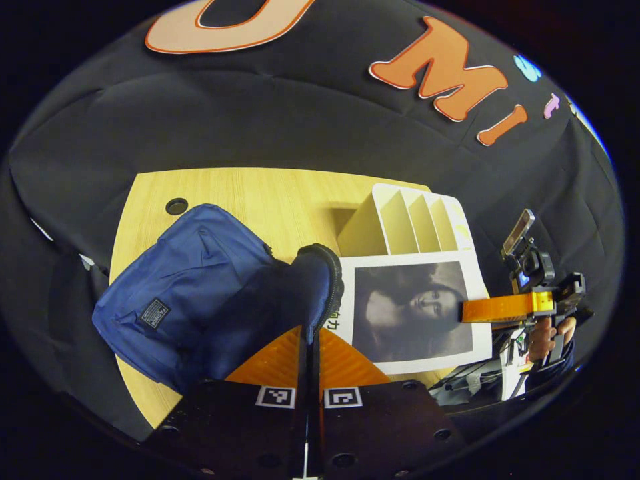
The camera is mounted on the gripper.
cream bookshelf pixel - (405, 223)
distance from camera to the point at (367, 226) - 17 in
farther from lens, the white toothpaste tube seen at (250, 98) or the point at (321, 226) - not in frame
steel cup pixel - can't see any steel cup
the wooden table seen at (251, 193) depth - 21 in
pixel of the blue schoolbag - (193, 293)
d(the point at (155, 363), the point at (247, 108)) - 22 in
